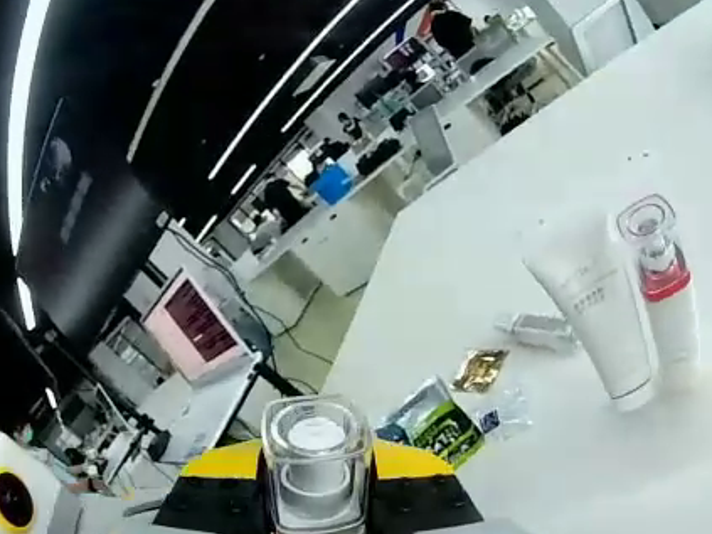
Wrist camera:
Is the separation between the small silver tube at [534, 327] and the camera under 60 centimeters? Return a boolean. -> True
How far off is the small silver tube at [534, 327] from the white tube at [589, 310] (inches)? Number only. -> 7.2
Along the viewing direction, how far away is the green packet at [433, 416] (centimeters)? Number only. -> 40.9
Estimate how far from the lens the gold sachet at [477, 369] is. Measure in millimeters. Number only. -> 423
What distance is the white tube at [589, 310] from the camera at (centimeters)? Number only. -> 19.0
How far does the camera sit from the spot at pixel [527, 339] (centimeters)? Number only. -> 37.5
